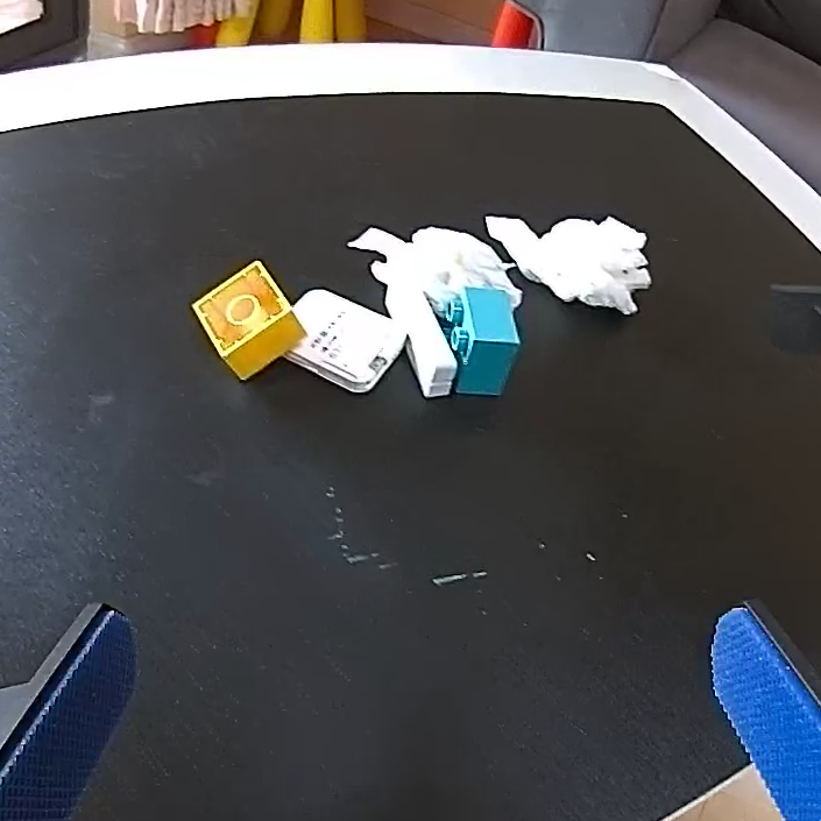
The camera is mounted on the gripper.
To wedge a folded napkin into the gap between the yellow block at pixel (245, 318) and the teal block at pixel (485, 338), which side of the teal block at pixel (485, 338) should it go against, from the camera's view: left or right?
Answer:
left
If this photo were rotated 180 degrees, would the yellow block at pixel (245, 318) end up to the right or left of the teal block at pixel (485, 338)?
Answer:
right
